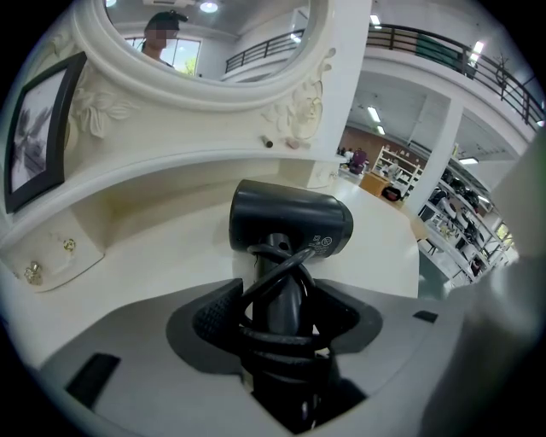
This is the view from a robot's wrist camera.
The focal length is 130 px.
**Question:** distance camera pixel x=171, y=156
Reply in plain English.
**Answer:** From where the picture was taken, pixel x=171, y=156 is about 95 mm away.

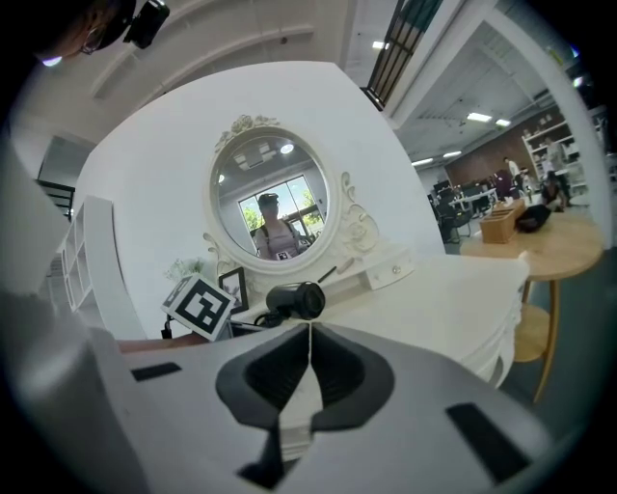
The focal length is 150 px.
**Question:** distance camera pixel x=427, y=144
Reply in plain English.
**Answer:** From where the picture was taken, pixel x=427, y=144 is about 2524 mm away.

